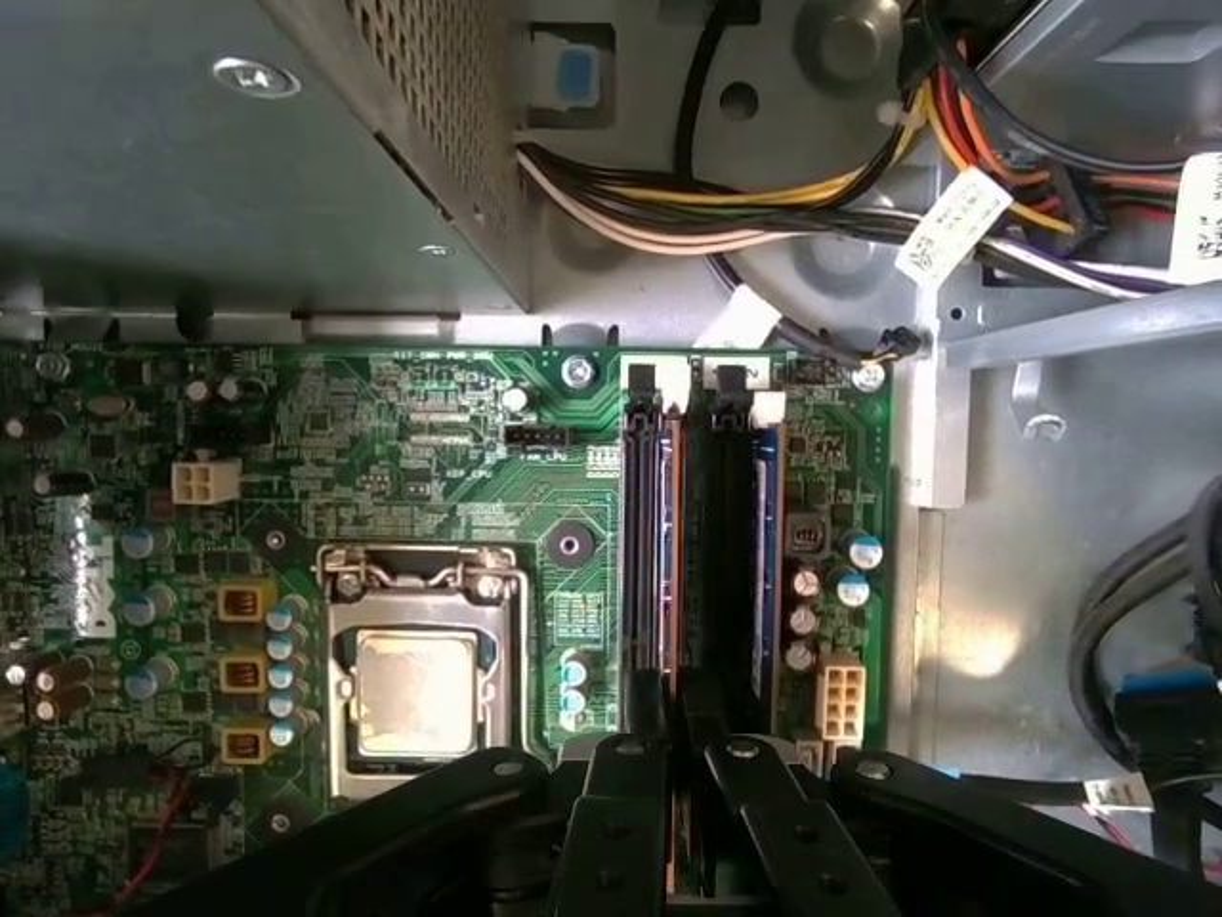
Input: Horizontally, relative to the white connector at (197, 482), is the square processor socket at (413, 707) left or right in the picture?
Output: Right.
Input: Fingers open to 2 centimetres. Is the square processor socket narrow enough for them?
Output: No.
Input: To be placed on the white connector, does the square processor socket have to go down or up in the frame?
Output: Up.
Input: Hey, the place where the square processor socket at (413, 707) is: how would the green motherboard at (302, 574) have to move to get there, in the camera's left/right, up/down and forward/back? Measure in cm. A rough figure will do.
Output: Right 3 centimetres, down 3 centimetres, back 0 centimetres.
